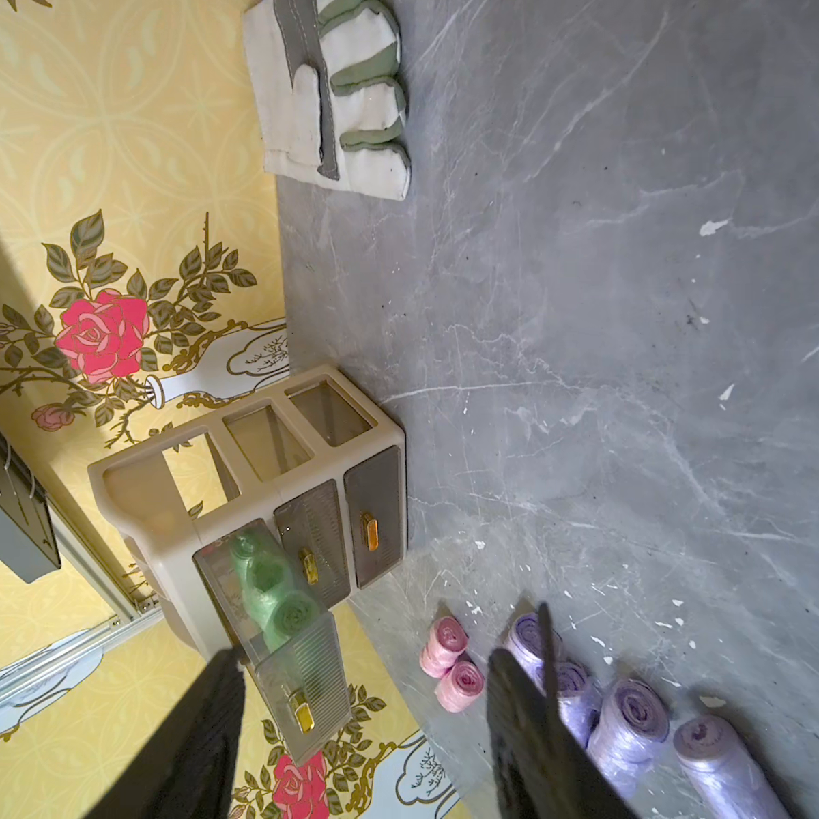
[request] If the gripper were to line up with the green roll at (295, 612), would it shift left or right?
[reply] left
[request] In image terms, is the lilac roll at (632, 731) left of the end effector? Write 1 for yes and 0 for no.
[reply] 0
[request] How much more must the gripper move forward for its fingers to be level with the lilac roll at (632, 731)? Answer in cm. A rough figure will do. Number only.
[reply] 12
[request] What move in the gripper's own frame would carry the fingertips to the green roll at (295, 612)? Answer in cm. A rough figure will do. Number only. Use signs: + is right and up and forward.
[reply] -5, -20, 19
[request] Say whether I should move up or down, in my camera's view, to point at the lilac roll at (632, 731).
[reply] down
